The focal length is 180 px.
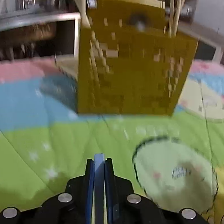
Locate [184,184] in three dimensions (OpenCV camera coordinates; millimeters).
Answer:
(85, 81, 180)

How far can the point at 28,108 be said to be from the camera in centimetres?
23.8

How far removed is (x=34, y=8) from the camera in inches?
42.40

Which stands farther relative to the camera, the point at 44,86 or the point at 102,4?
the point at 44,86

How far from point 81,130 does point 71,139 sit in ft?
0.07

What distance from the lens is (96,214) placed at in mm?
100

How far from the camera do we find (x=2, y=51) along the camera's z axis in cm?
119.4

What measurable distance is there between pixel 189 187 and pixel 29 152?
0.623 ft

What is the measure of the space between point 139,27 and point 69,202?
236 mm

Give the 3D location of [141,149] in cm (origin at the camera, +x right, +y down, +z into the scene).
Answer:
(3.7, 4.5, 21.1)

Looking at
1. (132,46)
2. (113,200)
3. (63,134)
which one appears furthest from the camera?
(63,134)

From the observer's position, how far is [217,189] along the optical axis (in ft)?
0.58

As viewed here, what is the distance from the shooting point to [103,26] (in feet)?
0.57

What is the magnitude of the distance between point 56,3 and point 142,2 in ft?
4.13

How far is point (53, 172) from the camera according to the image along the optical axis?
0.565ft

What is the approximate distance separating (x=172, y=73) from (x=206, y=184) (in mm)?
150

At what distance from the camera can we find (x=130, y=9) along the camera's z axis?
0.23 metres

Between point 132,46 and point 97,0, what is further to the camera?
point 97,0

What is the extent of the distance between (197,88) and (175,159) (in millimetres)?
205

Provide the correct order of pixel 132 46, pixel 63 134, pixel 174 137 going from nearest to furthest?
pixel 132 46 → pixel 63 134 → pixel 174 137

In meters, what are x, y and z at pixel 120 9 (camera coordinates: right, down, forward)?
(0.015, -0.149, 0.227)

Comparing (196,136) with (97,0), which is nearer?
(97,0)

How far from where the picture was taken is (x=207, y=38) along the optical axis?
117.4 centimetres
